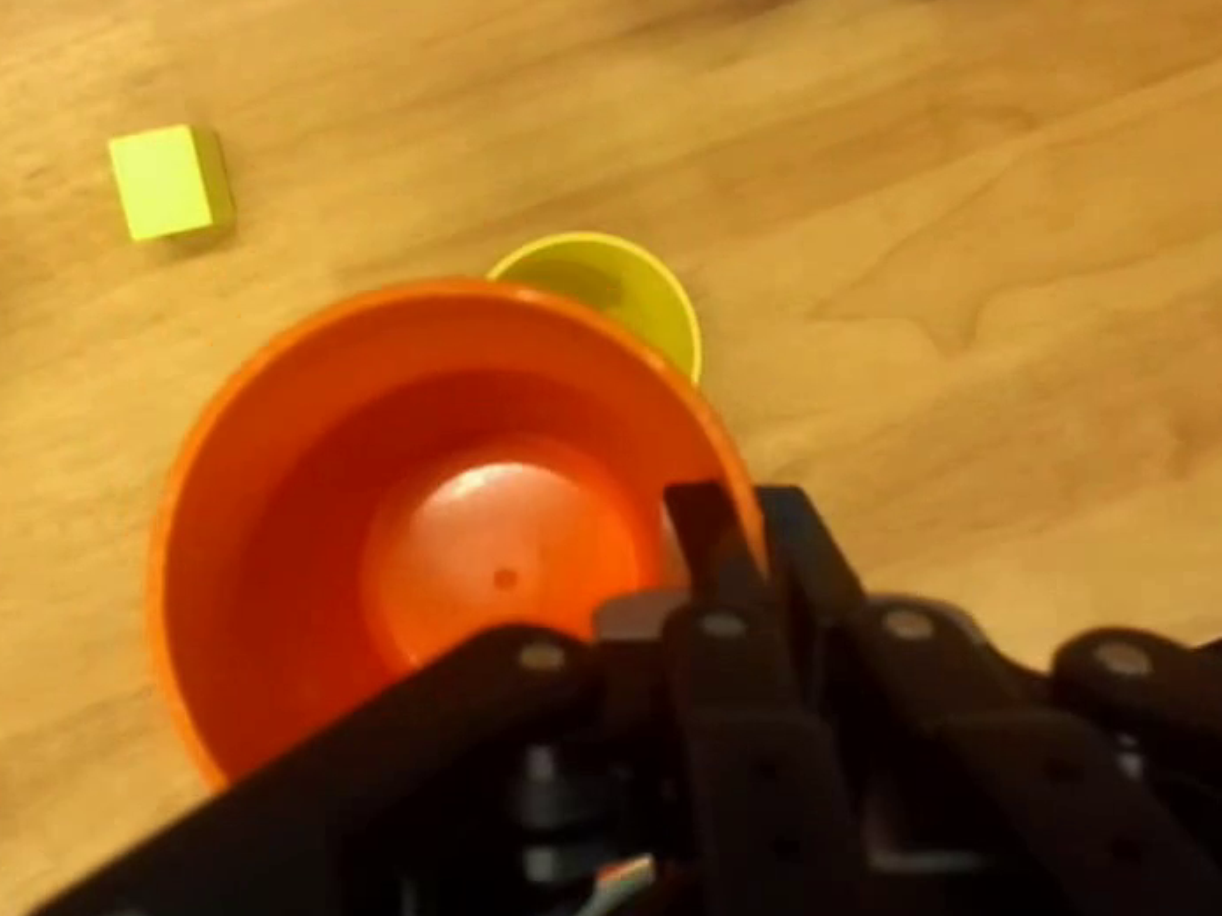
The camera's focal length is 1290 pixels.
Input: Sweeping across the picture rightward, which of the orange plastic cup @ (435, 454) or the yellow block @ (169, 167) gets touched last?
Output: the orange plastic cup
Input: To push the yellow block @ (169, 167) away from the yellow cup @ (600, 269), which side of the yellow block @ (169, 167) does my hand go on, left or right, from the camera's view?
Output: right
Input: Treating the image as a 2D array with row 0 at the bottom, is the yellow block @ (169, 167) in a lower-numbered row than the orange plastic cup @ (435, 454)?
Output: no
Input: If the gripper always grabs whichever remaining object is closest to the camera, would it grab the yellow block @ (169, 167) later than the orange plastic cup @ (435, 454)?
Output: yes
